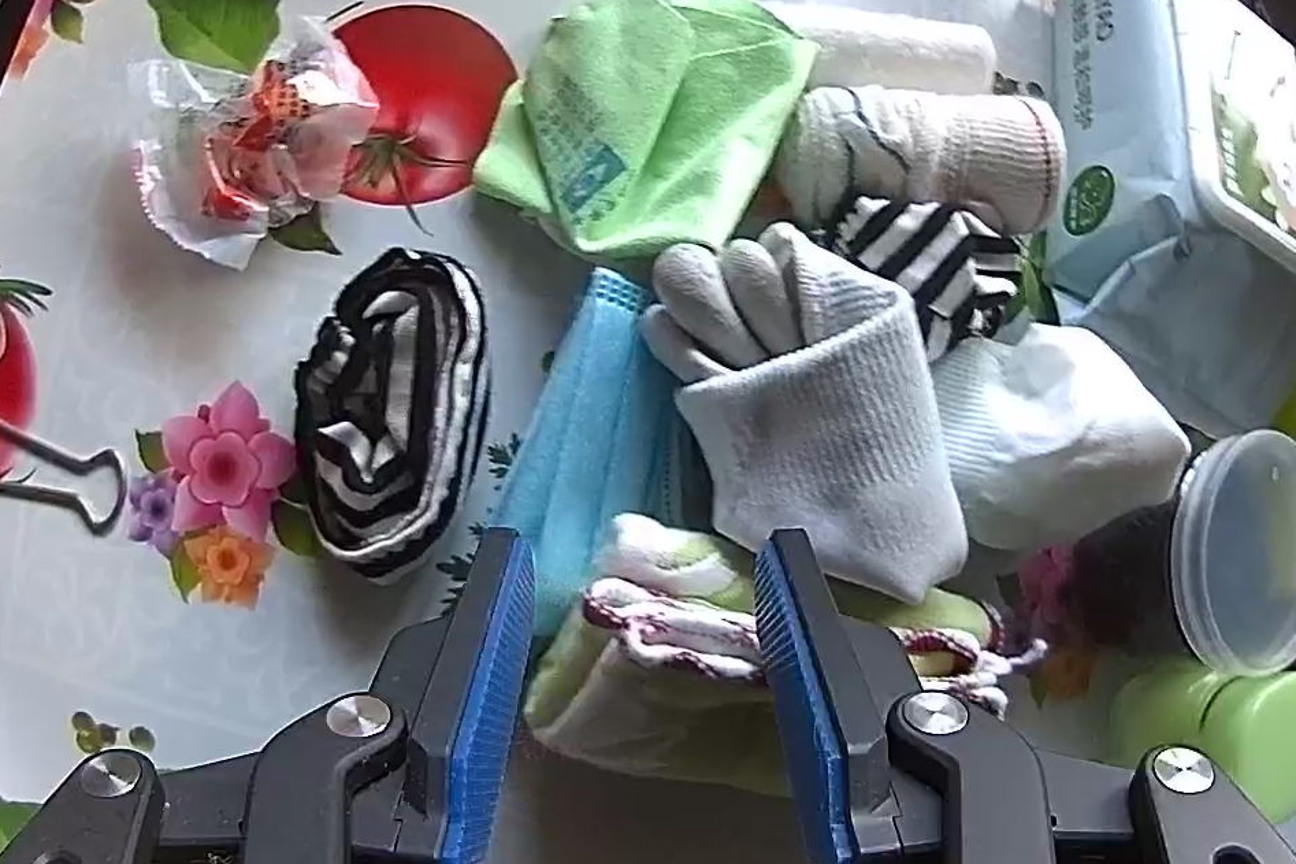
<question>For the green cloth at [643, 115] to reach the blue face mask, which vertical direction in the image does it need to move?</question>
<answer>Down</answer>
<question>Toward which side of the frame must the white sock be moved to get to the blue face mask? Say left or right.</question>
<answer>Left</answer>
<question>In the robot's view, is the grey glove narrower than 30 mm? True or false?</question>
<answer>False</answer>
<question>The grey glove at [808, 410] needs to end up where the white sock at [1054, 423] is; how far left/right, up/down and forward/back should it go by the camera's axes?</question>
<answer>Right 69 mm, down 7 mm and forward 22 mm</answer>
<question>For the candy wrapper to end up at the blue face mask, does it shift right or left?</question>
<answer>Right</answer>
